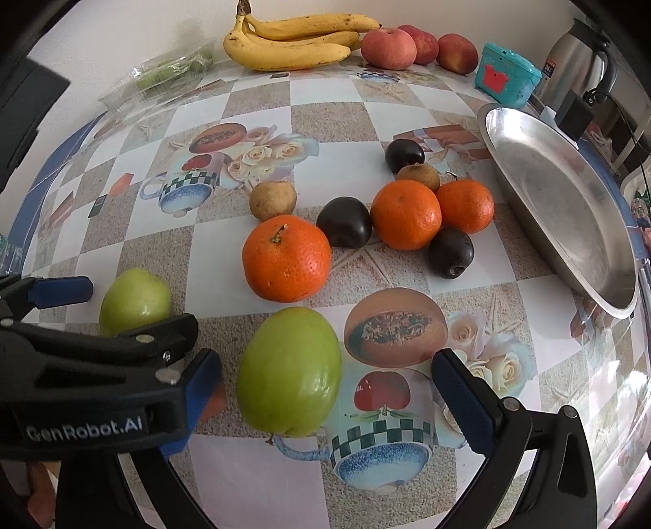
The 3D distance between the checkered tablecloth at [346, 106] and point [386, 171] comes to 9.0 cm.
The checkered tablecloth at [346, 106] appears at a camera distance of 18.5 cm.
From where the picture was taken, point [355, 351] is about 11.3 cm away.
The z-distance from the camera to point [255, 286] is 10.2 cm.
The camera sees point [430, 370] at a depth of 10.8 cm.
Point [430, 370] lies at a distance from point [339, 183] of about 12.1 cm.
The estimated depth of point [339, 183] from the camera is 15.1 cm.
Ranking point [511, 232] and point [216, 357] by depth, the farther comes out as point [511, 232].
